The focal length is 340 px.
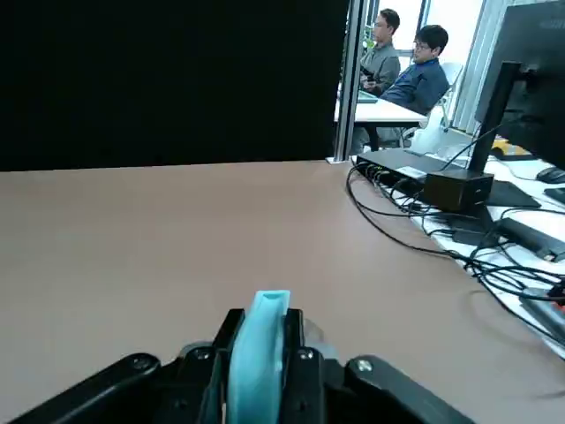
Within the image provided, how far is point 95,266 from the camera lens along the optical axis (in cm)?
57.8

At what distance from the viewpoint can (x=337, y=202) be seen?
2.764ft

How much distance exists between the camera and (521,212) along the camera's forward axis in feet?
2.772

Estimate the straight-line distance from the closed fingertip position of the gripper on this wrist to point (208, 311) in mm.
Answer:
367

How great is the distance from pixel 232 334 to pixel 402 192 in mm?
860

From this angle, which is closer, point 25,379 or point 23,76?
point 25,379

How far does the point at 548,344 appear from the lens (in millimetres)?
471

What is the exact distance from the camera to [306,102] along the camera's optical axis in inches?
40.09

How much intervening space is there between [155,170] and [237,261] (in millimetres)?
514

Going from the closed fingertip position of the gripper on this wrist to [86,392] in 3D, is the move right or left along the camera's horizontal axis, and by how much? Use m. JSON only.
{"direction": "left", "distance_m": 0.044}

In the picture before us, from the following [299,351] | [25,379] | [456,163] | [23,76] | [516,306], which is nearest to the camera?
[299,351]

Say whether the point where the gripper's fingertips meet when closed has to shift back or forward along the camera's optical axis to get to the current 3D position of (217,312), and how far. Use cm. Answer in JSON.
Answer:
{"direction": "forward", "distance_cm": 34.0}

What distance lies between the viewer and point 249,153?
1062 mm

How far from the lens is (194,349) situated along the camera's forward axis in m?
0.111

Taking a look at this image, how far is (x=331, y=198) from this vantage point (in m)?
0.867

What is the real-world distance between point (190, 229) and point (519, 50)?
37.58 inches

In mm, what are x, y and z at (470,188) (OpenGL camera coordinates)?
(426, 64, -776)

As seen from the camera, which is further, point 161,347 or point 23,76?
point 23,76

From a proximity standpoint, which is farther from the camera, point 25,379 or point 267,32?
point 267,32

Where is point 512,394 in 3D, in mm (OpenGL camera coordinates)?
(270, -210, -401)

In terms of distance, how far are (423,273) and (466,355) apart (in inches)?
6.96

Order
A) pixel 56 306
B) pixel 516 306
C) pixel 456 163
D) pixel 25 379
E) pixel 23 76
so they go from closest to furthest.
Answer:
1. pixel 25 379
2. pixel 56 306
3. pixel 516 306
4. pixel 23 76
5. pixel 456 163

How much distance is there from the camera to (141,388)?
0.320 feet

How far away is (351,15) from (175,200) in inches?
26.64

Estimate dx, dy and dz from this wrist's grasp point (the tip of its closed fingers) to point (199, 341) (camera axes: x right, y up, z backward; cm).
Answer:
(-10.3, -11.2, -29.0)

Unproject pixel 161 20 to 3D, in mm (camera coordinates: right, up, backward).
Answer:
(-303, 483, -837)

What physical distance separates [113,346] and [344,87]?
2.898 feet
